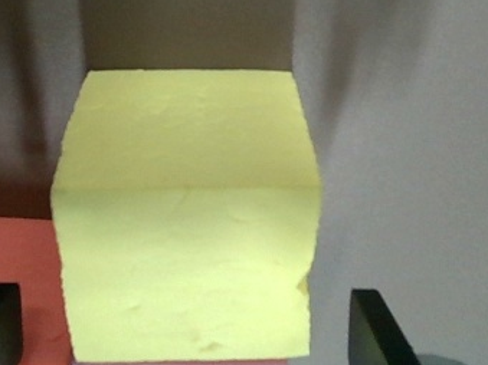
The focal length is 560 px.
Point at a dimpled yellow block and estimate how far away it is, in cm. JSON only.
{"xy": [186, 190], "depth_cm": 11.7}
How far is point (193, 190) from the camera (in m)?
0.117
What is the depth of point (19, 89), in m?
0.174
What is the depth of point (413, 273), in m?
0.214
